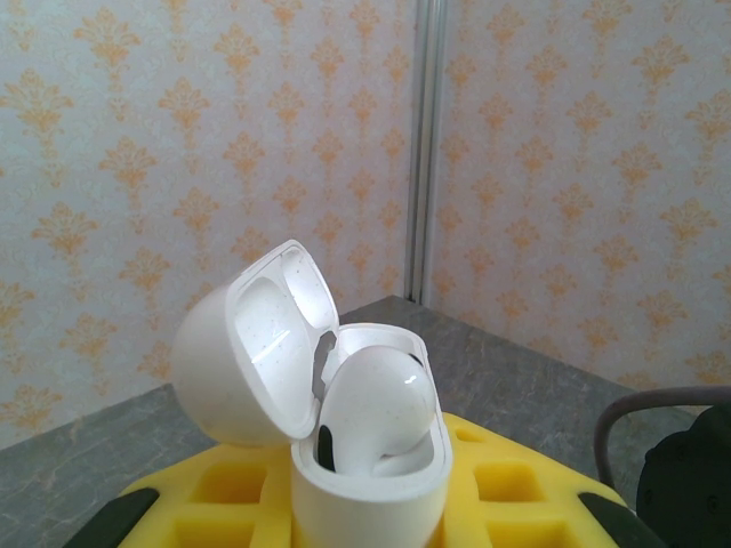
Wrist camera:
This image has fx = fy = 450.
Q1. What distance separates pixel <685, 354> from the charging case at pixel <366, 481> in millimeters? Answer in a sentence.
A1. That's roughly 698 mm.

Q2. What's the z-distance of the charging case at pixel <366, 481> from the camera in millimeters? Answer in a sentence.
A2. The charging case at pixel <366, 481> sits about 52 mm away.

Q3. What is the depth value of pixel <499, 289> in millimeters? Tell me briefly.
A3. Roughly 776 mm.

